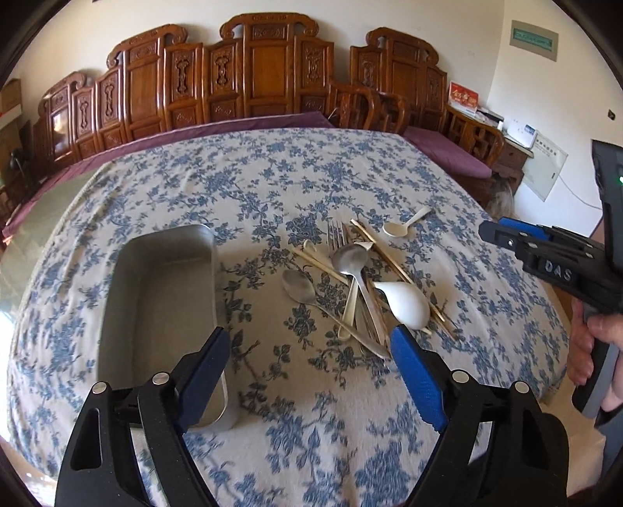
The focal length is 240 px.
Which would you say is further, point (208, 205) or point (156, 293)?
point (208, 205)

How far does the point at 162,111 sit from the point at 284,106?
0.677 metres

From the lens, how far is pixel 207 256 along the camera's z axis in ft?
0.898

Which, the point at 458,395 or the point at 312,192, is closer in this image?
the point at 458,395

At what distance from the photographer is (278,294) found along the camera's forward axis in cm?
26.0

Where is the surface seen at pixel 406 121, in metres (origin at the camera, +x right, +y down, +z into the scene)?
(0.353, -0.535, 0.722)

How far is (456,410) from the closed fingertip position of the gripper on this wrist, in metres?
0.089

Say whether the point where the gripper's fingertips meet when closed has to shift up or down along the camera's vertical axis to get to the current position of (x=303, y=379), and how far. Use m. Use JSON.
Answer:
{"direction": "down", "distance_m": 0.069}

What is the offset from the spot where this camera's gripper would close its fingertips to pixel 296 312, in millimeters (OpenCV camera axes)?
(-15, 14, 116)

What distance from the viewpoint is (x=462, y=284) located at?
0.939 feet

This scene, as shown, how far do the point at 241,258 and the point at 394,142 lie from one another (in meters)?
0.600

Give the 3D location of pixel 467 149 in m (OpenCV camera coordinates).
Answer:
(0.929, -0.686, 1.075)

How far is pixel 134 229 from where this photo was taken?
30.9 centimetres

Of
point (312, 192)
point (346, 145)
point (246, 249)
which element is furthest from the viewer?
point (346, 145)

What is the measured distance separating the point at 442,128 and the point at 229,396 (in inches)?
69.26

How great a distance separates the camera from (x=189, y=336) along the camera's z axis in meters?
0.214

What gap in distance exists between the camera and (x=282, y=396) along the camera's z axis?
7.43 inches

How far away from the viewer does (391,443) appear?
0.162m

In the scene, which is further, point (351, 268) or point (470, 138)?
point (470, 138)

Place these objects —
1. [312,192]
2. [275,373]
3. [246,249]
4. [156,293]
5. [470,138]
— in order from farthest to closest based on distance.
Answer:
1. [470,138]
2. [312,192]
3. [246,249]
4. [156,293]
5. [275,373]

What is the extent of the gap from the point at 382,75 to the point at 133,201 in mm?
1413

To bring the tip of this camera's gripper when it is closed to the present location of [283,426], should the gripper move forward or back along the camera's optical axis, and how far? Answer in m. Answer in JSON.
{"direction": "forward", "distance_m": 0.040}

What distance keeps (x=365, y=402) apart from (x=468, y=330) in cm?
16.0

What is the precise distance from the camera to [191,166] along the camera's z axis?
0.445 metres

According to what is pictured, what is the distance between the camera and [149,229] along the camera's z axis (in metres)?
0.312

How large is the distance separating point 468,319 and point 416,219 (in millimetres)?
184

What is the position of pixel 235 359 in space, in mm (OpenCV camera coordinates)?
(-71, 89, 207)
